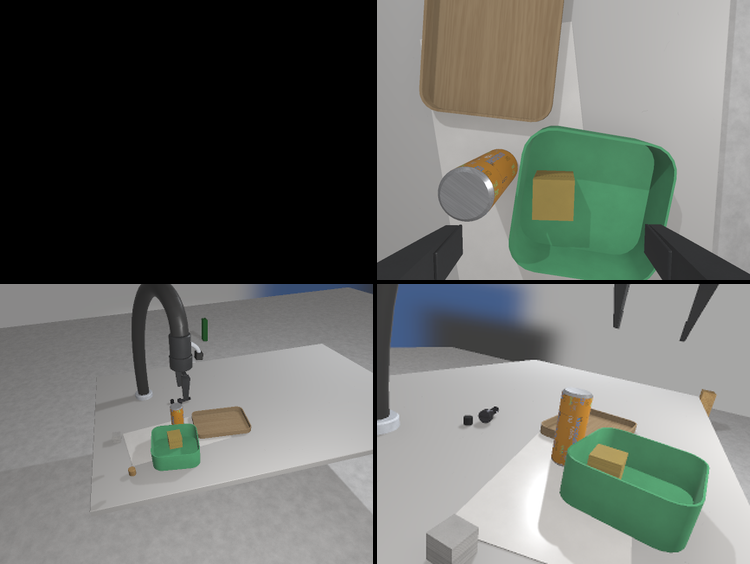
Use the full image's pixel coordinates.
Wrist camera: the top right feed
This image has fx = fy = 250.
How far are the gripper fingertips from the cube? A rough figure will do. Write numbers in words.

Nineteen centimetres

Gripper aimed at the can, within 3 centimetres?

Nope

